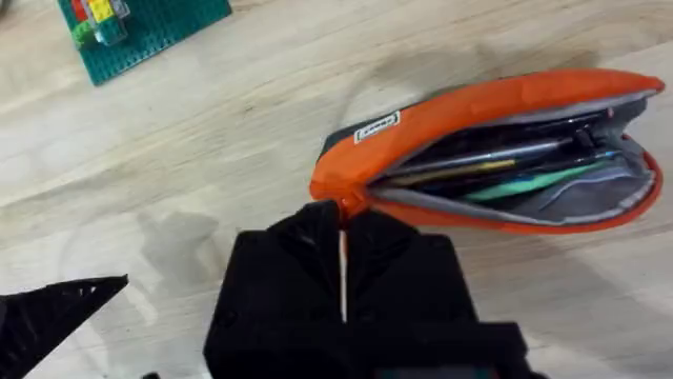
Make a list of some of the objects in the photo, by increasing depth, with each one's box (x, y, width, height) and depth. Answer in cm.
black pen: [386, 138, 186, 40]; 26.7 cm
yellow pencil: [383, 159, 133, 26]; 27.2 cm
colorful lego brick: [97, 17, 30, 29]; 29.4 cm
colorful lego brick: [72, 20, 23, 29]; 34.3 cm
green lego baseplate: [58, 0, 173, 85]; 35.6 cm

